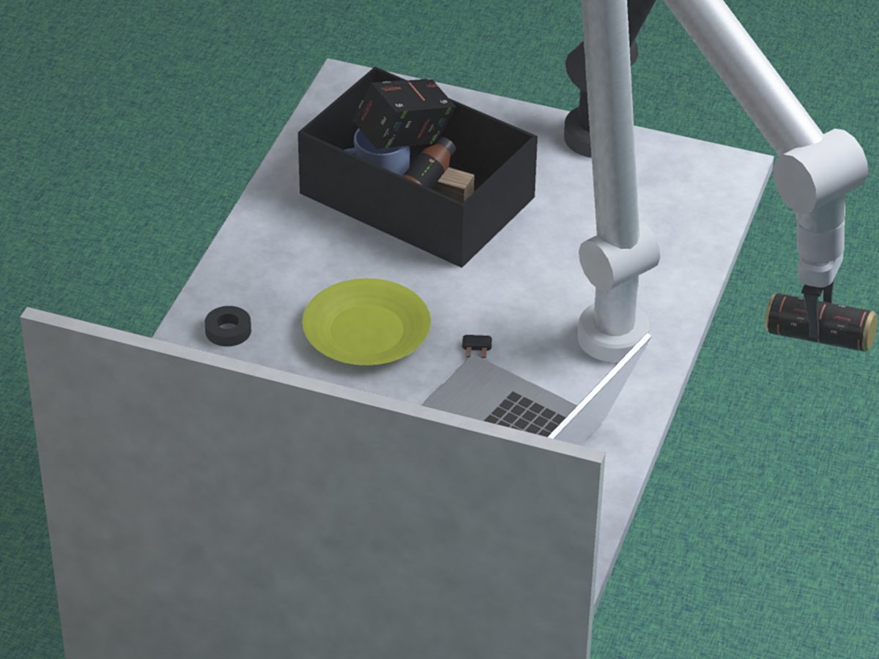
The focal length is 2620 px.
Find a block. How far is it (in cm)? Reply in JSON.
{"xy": [455, 184], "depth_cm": 396.4}
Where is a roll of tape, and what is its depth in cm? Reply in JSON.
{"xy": [231, 334], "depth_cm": 375.7}
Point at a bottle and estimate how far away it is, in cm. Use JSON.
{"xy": [431, 163], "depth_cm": 393.5}
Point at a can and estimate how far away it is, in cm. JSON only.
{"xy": [831, 323], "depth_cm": 330.5}
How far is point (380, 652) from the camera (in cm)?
352.7
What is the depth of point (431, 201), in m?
3.850
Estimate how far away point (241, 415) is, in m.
3.307
